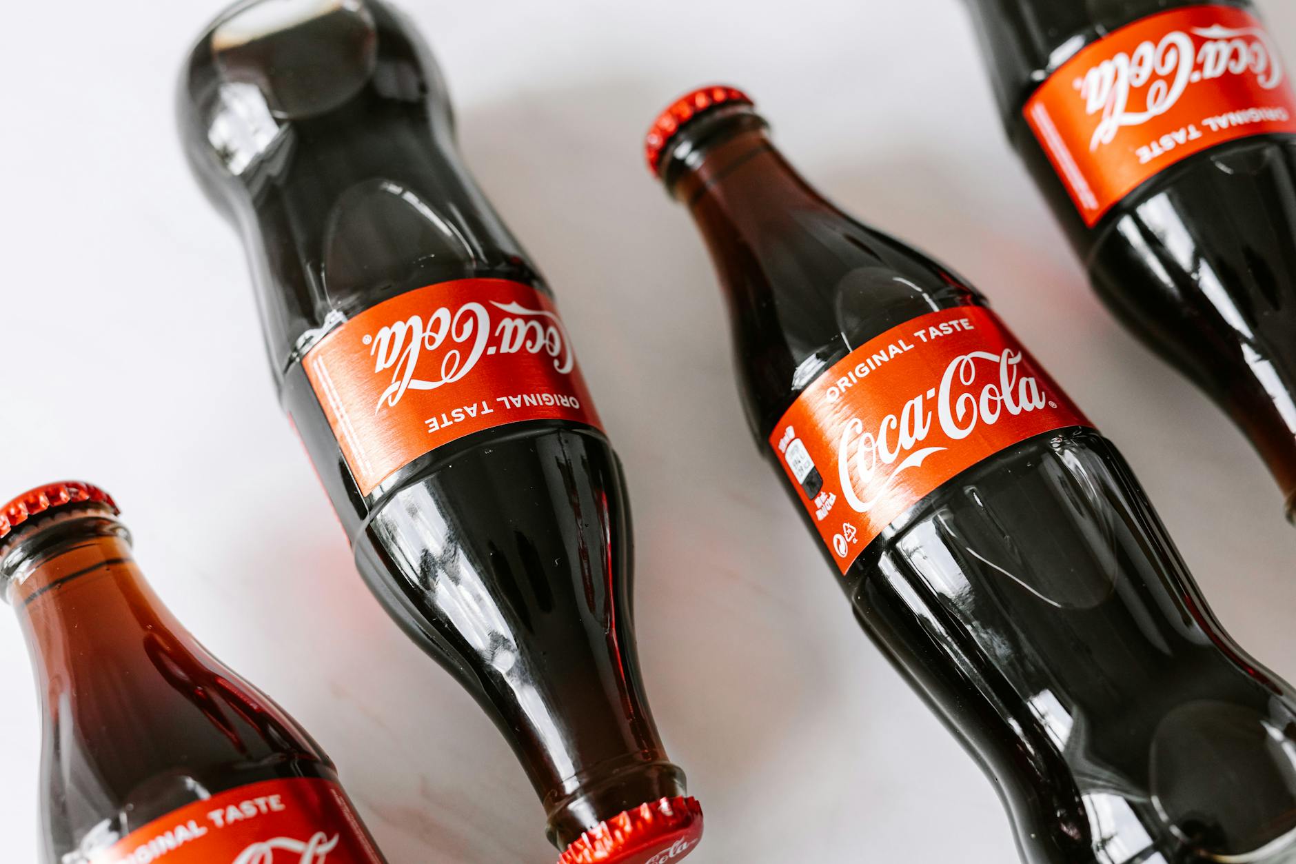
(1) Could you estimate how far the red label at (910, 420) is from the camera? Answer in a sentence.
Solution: The red label at (910, 420) sits about 38.6 cm away.
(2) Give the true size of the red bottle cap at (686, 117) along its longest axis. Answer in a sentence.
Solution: I'd say 2.9 cm.
